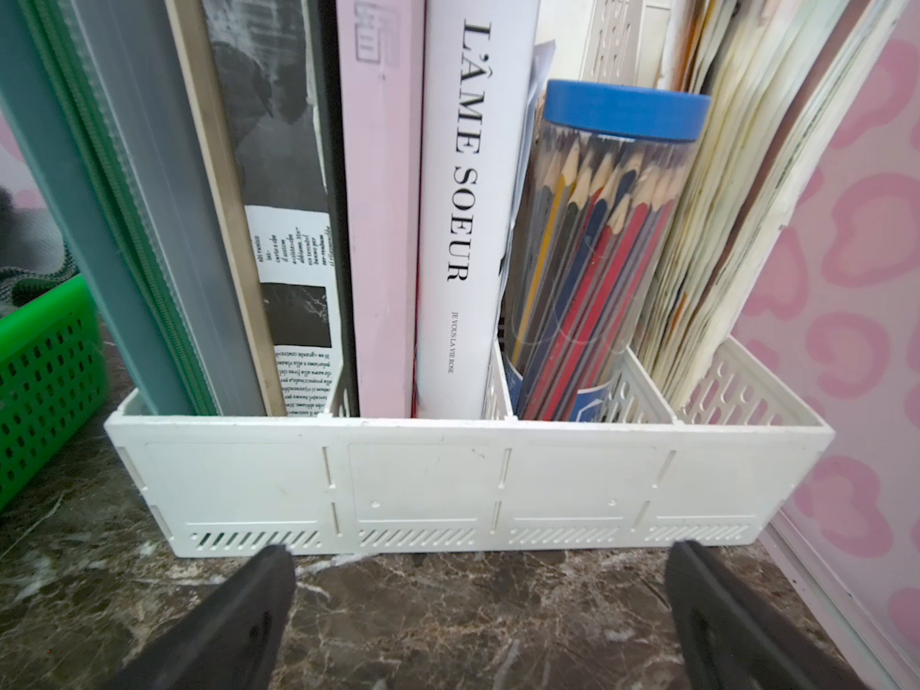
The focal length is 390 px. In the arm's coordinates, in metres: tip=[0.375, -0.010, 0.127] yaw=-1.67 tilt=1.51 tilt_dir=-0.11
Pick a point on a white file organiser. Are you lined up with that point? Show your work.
White file organiser: pixel (466, 483)
Where the gripper would land if it went straight down: below the picture
Offset right in the picture ≈ -0.001 m
Offset up in the picture ≈ 0.073 m
Picture right, in the arm's axes = (cos(yaw), sin(yaw)) = (cos(-1.67), sin(-1.67)) = (-0.099, -0.995)
Picture up, in the arm's axes = (-sin(yaw), cos(yaw)) = (0.995, -0.099)
Move = offset right × picture right + offset up × picture up = -0.001 × (-0.099, -0.995) + 0.073 × (0.995, -0.099) = (0.073, -0.006) m
Target = tip + move = (0.375, -0.010) + (0.073, -0.006) = (0.448, -0.016) m
Distance to move = √(0.073² + (-0.006)²) = 0.073 m
Lined up (within 0.02 m)? 0.073 ≥ 0.02, so no
